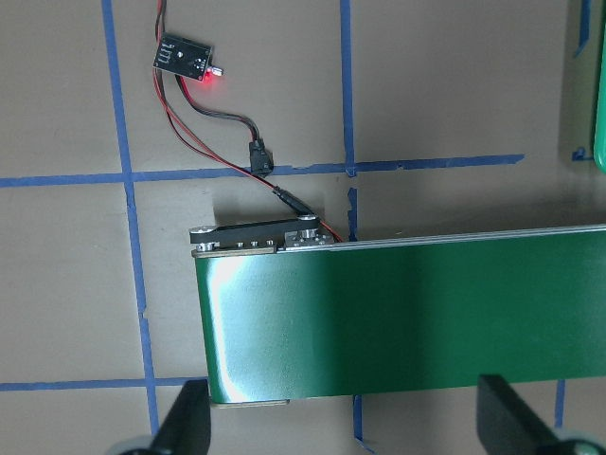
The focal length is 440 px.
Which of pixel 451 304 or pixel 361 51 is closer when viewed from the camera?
pixel 451 304

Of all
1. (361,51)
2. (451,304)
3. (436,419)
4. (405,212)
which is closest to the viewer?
(451,304)

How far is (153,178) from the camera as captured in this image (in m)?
0.47

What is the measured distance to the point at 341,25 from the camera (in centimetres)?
44.6

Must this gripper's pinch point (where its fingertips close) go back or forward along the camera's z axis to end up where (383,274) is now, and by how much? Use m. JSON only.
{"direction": "forward", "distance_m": 0.257}

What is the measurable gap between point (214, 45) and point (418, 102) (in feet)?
0.72

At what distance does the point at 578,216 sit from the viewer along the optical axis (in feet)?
1.57

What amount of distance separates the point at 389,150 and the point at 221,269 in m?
0.21

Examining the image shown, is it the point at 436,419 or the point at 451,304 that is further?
the point at 436,419

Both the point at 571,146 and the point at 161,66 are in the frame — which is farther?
the point at 571,146

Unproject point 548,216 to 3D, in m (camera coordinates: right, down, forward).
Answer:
(0.266, -0.014, 0.480)

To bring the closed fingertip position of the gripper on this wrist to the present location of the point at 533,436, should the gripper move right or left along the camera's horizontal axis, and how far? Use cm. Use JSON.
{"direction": "right", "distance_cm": 4.5}

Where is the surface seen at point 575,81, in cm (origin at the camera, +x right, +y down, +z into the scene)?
(28.0, -15.3, 45.5)

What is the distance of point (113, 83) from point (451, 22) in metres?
0.35

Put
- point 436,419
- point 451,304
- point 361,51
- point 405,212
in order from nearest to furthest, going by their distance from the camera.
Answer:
point 451,304 → point 361,51 → point 405,212 → point 436,419

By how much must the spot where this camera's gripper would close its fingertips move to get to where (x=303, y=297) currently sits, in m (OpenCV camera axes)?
(-0.014, 0.008, 0.260)

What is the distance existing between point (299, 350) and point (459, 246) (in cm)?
18.3

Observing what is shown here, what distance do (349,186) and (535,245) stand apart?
0.622 ft

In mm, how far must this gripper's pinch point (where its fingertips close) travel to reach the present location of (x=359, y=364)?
285

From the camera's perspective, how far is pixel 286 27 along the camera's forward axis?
44.6cm

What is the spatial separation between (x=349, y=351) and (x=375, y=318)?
0.04 metres

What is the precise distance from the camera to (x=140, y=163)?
471 mm

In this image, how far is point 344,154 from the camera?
0.47 meters

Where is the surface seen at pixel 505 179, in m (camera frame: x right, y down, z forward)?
(0.215, -0.054, 0.473)

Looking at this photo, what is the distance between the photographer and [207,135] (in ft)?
1.53

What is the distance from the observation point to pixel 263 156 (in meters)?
0.46

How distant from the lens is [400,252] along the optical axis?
1.358 feet
